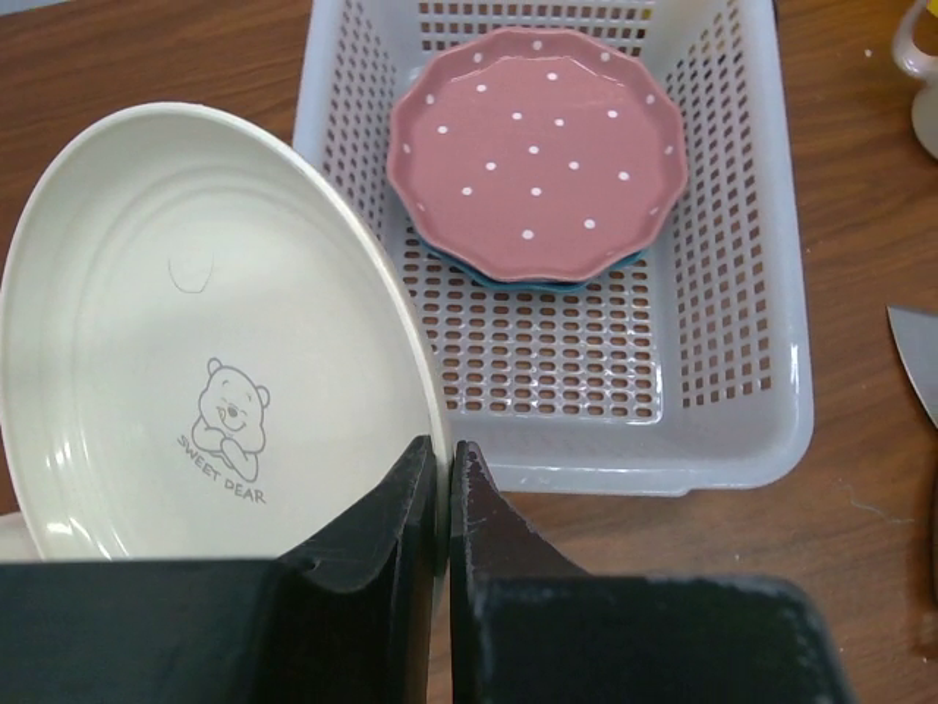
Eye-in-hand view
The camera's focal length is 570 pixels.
If the top plate near (216, 373) were slid straight up to the top edge of the photo, would it still be in the left half?
a. yes
b. no
a
If you push the top plate near (216, 373) toward the centre of the photo, on which side of it are you, left or right?
a. left
b. right
a
